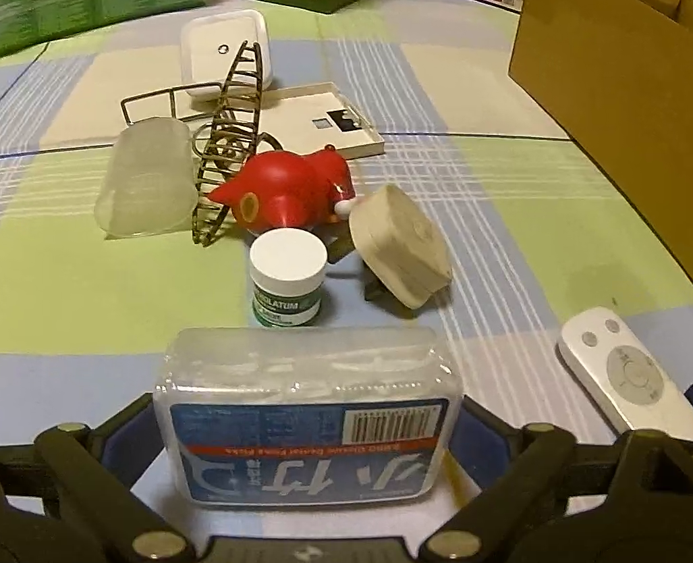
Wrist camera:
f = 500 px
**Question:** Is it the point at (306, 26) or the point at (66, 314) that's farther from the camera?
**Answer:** The point at (306, 26), by depth.

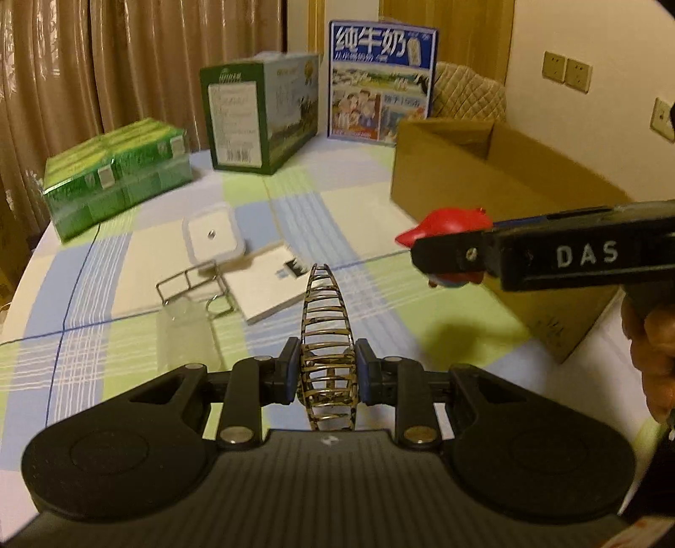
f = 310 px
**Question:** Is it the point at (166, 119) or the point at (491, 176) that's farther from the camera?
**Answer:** The point at (166, 119), by depth.

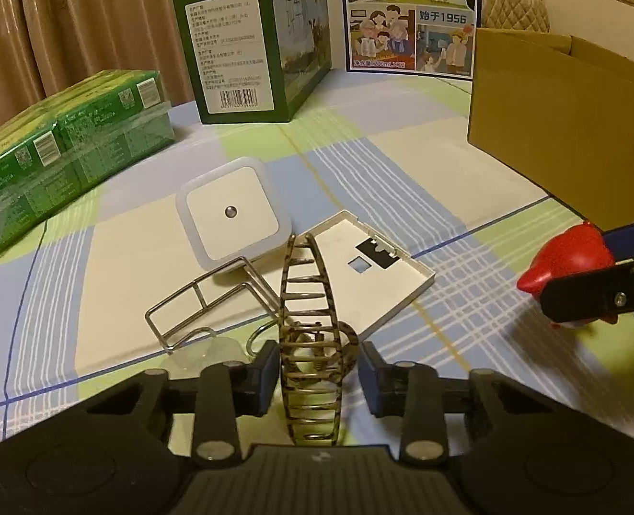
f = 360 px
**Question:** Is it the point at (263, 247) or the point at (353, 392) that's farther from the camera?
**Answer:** The point at (263, 247), by depth.

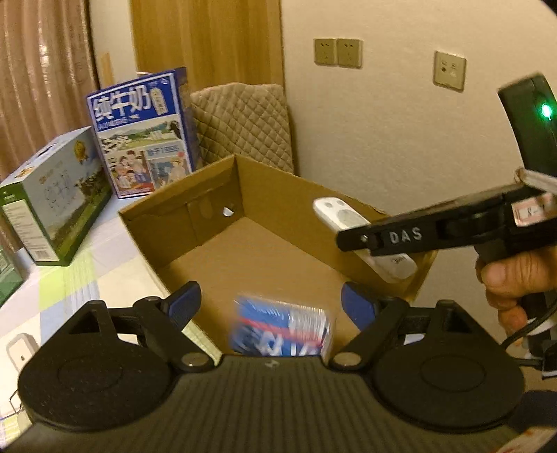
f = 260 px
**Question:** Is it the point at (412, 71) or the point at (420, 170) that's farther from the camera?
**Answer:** The point at (420, 170), by depth.

